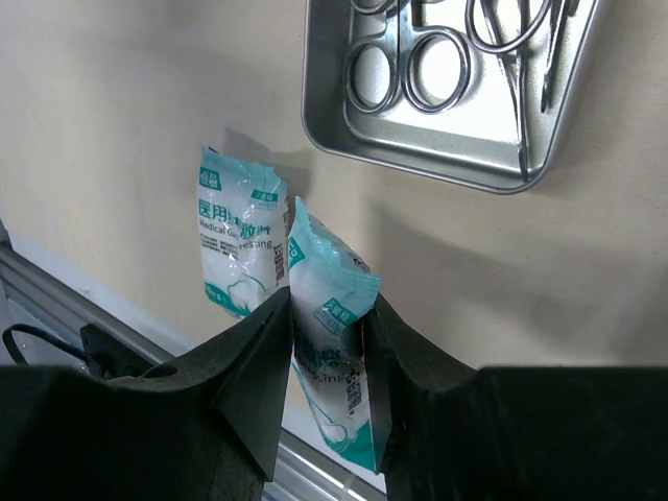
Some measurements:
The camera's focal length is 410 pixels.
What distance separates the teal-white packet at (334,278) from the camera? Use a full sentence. The range from the camera to the teal-white packet at (334,278) is 12.7 cm.
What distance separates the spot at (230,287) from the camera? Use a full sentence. The range from the camera to the spot at (230,287) is 22.0 cm.
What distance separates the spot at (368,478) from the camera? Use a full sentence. The range from the camera to the spot at (368,478) is 24.8 cm.
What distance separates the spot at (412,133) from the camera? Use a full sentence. The range from the camera to the spot at (412,133) is 15.7 cm.
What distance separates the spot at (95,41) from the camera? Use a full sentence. The range from the camera to the spot at (95,41) is 24.9 cm.
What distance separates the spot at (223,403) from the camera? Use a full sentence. The range from the camera to the spot at (223,403) is 6.9 cm.
